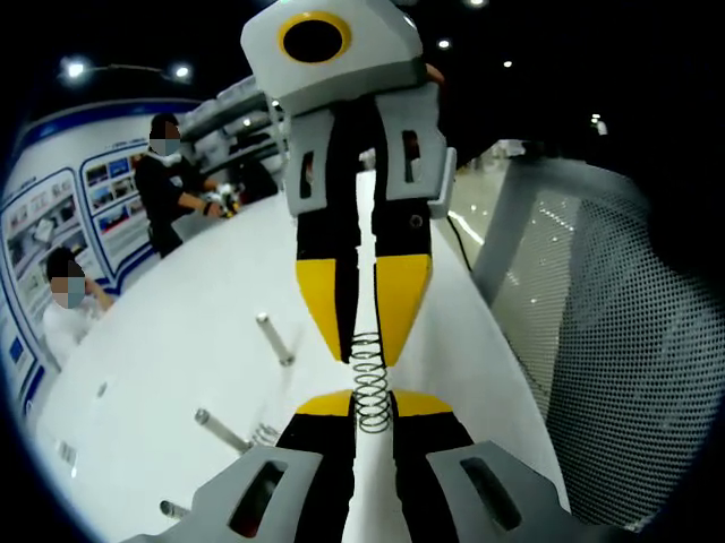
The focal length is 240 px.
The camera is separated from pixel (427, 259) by 85 millimeters.
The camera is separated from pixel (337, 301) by 98 millimeters.
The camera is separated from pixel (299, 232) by 105 millimeters.
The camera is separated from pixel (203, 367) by 222 millimeters.
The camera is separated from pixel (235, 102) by 1563 millimeters.
